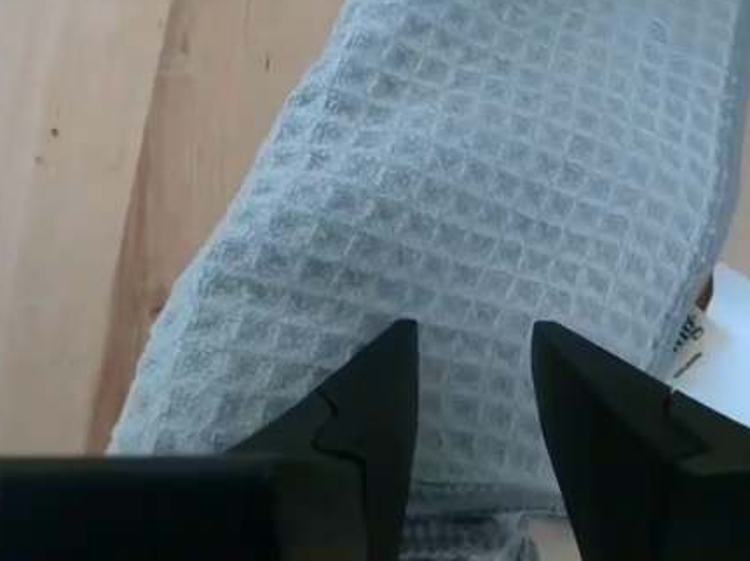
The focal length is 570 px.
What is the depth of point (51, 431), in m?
0.11
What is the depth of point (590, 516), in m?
0.08
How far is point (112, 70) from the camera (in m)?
0.13
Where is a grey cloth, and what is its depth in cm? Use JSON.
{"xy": [489, 192], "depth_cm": 12.1}
